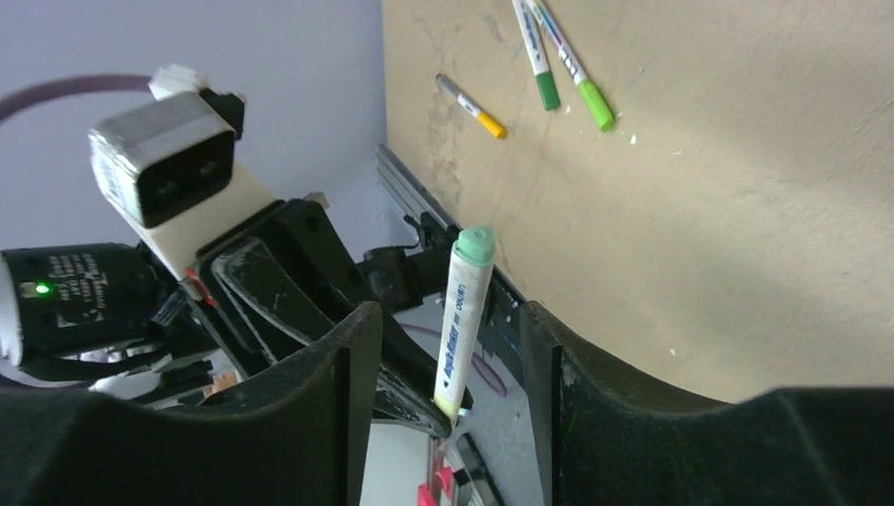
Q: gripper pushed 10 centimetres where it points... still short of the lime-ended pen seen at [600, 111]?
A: Yes.
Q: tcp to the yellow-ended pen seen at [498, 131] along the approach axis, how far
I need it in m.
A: About 0.309 metres along the axis.
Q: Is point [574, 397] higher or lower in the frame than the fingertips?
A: In the frame, point [574, 397] appears lower than the fingertips.
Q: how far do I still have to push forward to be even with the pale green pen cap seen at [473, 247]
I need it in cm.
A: Roughly 0.6 centimetres ahead of the tips.
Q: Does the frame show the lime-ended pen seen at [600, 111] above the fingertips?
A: Yes.
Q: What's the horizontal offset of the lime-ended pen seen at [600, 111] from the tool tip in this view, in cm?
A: 10.8 centimetres to the right or so.
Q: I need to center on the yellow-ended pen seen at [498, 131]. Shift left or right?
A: right
